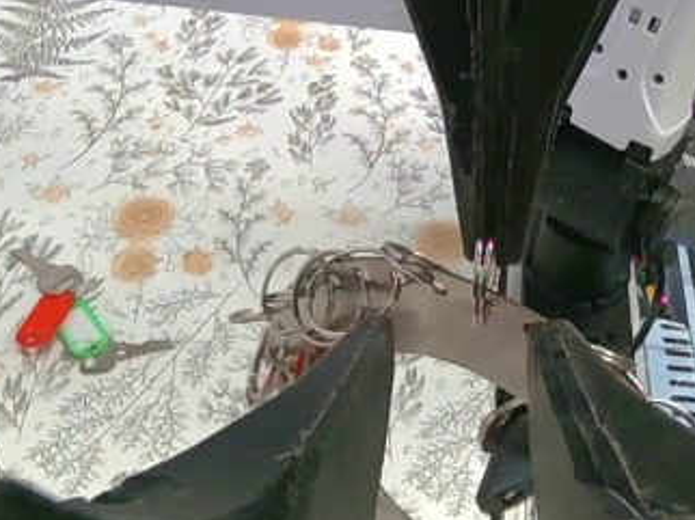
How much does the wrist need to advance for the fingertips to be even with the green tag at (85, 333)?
190 millimeters.

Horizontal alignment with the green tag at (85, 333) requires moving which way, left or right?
Left.

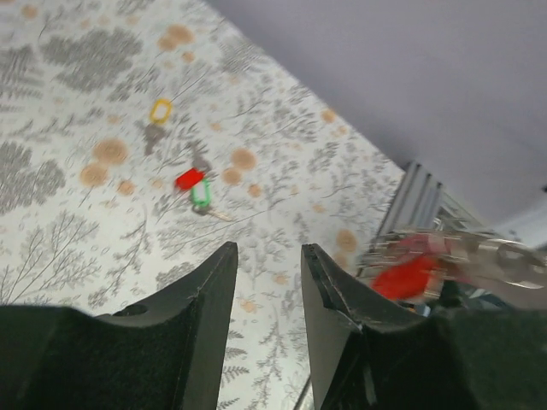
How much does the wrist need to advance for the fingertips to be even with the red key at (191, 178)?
234 millimeters.

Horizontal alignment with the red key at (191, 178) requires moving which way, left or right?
Left.

